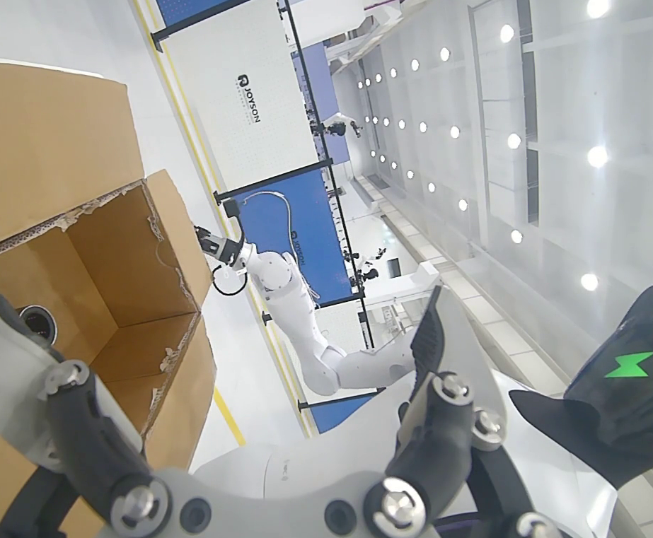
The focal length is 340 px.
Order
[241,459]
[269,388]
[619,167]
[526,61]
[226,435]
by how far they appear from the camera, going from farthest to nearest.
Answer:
1. [526,61]
2. [619,167]
3. [269,388]
4. [226,435]
5. [241,459]

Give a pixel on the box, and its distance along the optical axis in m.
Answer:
[121,266], 0.483 m

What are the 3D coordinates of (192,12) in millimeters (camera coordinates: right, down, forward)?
(-1037, -2028, 2504)

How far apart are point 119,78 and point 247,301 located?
2184 mm

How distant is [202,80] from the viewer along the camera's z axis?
2.707 metres

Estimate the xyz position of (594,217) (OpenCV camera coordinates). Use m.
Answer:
(3.619, -0.698, 5.030)

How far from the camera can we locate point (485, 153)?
6.440m

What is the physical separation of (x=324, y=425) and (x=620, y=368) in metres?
3.982

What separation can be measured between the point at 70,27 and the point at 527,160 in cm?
622.8

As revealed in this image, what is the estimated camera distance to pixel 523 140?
5.719m

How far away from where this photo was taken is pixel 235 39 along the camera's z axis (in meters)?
2.603

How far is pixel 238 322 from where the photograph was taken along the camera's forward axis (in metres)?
2.977

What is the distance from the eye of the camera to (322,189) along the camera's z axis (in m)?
3.181

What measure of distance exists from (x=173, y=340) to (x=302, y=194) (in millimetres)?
2849

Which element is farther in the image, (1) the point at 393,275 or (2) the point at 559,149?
(1) the point at 393,275

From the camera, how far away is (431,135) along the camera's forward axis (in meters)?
7.626

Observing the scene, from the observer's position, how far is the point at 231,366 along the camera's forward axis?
2577mm

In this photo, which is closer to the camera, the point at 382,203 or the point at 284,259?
the point at 284,259
